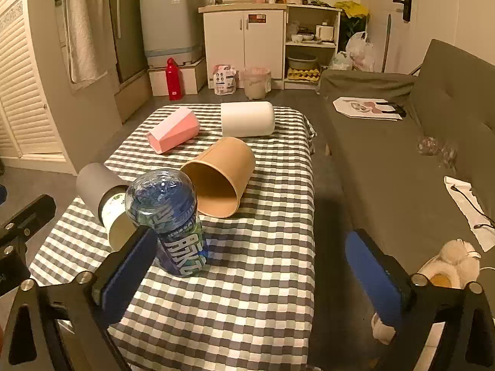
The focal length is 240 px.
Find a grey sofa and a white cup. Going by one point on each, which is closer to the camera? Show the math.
Grey sofa: pixel (385, 160), depth ≈ 73.7 cm
White cup: pixel (249, 119), depth ≈ 43.8 cm
Compare the depths: 43.8 < 73.7
Closer: white cup
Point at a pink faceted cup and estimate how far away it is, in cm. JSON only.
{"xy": [175, 130], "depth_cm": 42.5}
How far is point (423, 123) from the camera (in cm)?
89.5
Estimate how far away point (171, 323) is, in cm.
19.0
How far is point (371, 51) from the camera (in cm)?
171.7
